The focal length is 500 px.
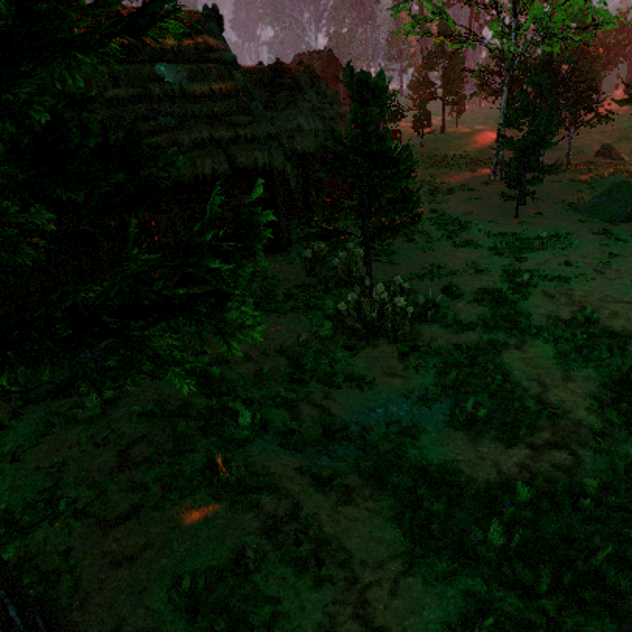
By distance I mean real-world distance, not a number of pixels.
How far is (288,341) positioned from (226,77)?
33.7 feet

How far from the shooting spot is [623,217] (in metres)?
21.0

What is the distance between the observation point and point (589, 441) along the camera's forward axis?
8237mm

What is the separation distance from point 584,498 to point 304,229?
1656 centimetres

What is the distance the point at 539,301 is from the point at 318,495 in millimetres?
10012

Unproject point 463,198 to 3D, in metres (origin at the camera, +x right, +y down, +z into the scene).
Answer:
(8.19, -6.49, 26.93)

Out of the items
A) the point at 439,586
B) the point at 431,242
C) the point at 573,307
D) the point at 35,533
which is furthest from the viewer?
the point at 431,242

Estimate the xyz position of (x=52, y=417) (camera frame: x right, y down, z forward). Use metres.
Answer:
(-4.63, 1.81, 9.28)

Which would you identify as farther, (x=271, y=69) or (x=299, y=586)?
(x=271, y=69)

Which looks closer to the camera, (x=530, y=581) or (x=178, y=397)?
(x=530, y=581)

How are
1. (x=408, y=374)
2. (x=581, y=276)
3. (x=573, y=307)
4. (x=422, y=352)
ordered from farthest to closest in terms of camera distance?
(x=581, y=276) > (x=573, y=307) > (x=422, y=352) > (x=408, y=374)

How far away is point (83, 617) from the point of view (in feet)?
17.9

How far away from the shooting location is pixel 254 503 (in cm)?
654

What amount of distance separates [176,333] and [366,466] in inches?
272

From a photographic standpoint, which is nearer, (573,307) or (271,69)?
(573,307)

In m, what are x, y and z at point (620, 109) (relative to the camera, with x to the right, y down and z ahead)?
(27.96, -18.91, 43.46)

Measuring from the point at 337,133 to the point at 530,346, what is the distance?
6.87 m

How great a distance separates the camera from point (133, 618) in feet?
17.5

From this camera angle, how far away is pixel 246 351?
1223cm

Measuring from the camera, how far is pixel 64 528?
21.9ft

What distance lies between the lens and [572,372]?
10193 mm

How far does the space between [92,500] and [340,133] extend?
919 centimetres

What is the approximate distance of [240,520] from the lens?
6.34 m
